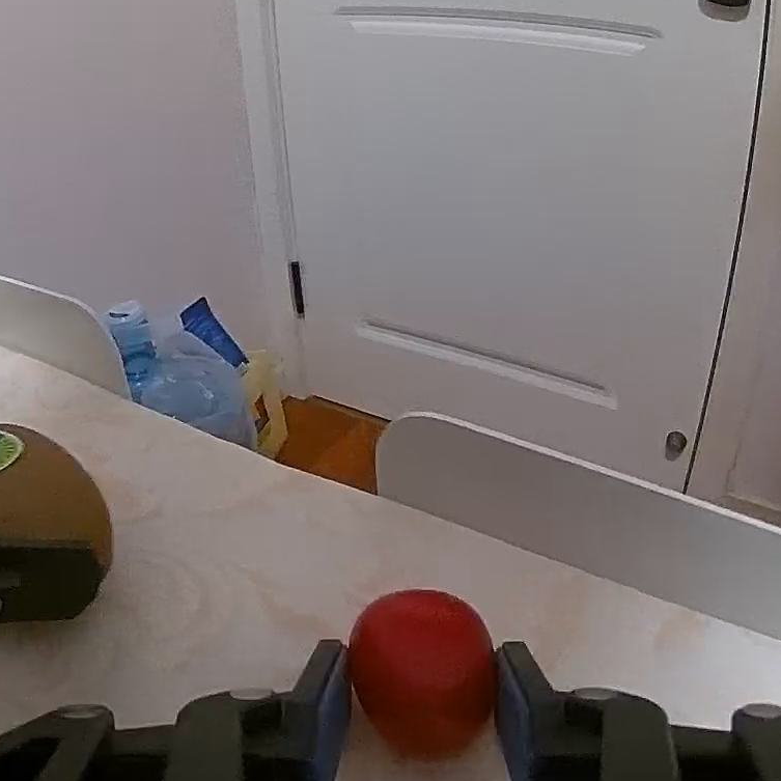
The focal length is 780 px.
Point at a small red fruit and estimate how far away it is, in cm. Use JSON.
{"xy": [422, 669], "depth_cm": 12.7}
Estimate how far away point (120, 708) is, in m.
0.159
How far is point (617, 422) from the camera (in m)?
1.186
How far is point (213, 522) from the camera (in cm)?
20.2
